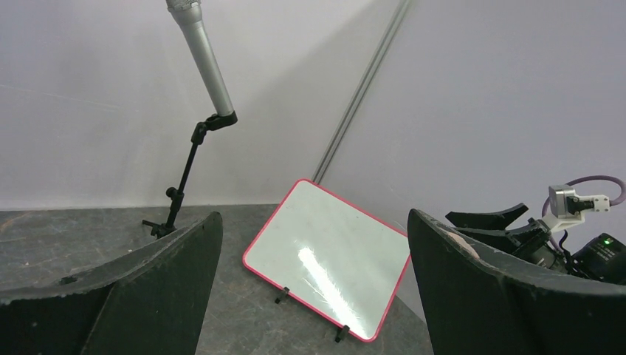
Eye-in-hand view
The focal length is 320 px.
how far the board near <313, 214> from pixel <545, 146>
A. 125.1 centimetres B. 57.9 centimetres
B
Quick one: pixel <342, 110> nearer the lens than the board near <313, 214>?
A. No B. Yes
A
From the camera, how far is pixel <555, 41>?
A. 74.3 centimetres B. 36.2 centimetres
A
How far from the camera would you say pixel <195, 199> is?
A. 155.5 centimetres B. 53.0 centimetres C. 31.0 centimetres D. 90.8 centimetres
D
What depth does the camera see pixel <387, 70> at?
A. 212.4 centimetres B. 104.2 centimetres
B
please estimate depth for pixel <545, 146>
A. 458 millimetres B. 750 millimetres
B
